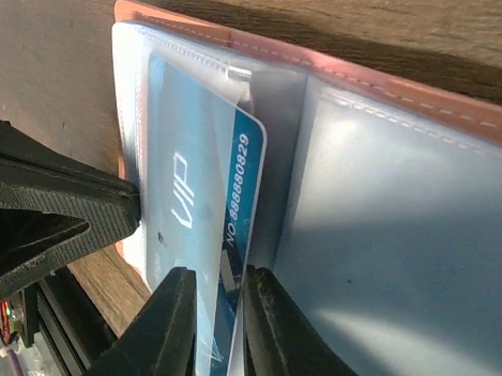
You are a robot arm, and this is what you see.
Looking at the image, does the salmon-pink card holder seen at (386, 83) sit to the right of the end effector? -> yes
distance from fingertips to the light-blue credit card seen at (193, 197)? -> about 2.4 centimetres
